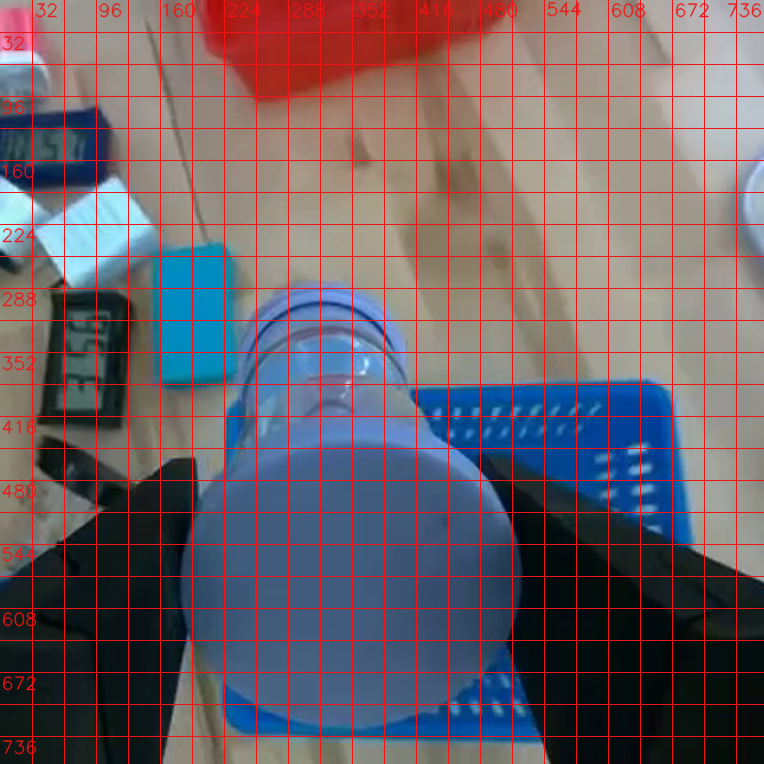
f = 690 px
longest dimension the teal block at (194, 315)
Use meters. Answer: I'd say 0.066 meters.
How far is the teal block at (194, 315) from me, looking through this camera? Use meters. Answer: I'd estimate 0.313 meters.
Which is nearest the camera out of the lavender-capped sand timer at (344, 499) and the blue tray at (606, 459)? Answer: Should be the lavender-capped sand timer.
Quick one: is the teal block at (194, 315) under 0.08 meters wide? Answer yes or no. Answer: yes
